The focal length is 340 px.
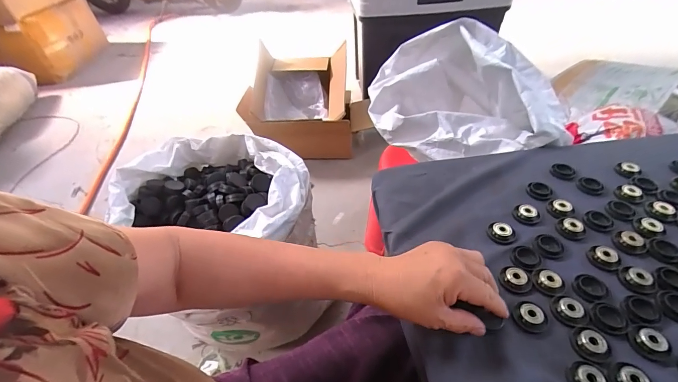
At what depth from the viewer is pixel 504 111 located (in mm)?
713

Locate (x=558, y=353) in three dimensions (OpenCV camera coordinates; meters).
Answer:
(0.208, 0.153, 0.322)

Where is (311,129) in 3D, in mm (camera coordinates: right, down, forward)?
(-95, -212, 1185)

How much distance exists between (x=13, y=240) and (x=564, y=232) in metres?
0.520

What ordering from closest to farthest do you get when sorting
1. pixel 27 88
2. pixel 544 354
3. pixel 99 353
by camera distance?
pixel 99 353
pixel 544 354
pixel 27 88

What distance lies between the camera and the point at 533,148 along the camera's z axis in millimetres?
562

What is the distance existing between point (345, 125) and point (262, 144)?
1.837 ft

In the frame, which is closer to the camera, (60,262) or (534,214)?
(60,262)

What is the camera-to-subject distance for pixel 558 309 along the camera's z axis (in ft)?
1.148

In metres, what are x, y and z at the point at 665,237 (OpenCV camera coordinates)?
(0.392, 0.056, 0.408)

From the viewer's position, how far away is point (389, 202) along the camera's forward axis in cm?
48.6

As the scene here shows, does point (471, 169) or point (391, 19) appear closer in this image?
point (471, 169)

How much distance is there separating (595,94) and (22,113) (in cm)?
242.4

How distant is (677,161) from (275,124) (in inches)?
39.57

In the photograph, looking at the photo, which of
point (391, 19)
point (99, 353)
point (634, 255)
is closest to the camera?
point (99, 353)

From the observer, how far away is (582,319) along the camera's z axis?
0.339 m

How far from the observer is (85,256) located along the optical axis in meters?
0.235

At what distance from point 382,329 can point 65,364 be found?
32.5 centimetres

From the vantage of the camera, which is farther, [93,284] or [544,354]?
[544,354]

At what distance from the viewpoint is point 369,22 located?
128.5 centimetres

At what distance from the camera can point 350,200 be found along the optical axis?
3.805 ft

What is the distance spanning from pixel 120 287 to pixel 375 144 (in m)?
1.287

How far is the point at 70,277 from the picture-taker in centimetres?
22.5
